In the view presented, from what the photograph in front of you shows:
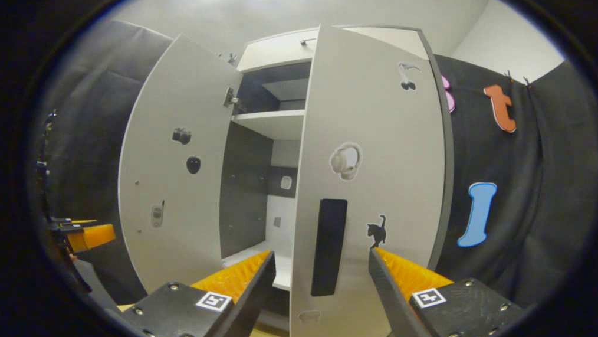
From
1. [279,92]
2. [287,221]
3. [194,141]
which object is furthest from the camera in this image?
[287,221]

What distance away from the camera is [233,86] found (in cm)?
41.0

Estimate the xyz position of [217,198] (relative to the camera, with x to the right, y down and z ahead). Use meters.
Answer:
(-0.194, 0.078, 0.414)

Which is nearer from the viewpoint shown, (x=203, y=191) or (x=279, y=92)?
(x=203, y=191)

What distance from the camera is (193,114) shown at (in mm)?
313

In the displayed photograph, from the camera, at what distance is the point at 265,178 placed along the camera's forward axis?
0.671 meters

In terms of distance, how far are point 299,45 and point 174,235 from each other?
0.561 meters

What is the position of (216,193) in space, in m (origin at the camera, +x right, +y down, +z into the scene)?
(-0.195, 0.063, 0.408)

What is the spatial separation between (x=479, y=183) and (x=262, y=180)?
2.791 ft

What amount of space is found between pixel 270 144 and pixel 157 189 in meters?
0.468

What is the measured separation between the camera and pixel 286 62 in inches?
15.52

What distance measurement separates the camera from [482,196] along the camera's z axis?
481mm

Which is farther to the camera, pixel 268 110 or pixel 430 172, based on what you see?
pixel 268 110

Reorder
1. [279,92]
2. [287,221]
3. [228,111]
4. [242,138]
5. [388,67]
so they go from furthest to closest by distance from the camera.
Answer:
[287,221]
[279,92]
[242,138]
[228,111]
[388,67]

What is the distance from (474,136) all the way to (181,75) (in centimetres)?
93.8

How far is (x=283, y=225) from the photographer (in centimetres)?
69.8

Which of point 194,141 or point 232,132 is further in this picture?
point 232,132

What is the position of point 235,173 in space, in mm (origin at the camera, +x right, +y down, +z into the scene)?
(-174, 14, 492)

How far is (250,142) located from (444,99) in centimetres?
52.0

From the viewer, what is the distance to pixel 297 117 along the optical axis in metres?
0.408

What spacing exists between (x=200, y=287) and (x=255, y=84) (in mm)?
564

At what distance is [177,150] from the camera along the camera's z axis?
291 mm

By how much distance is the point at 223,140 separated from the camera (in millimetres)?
414
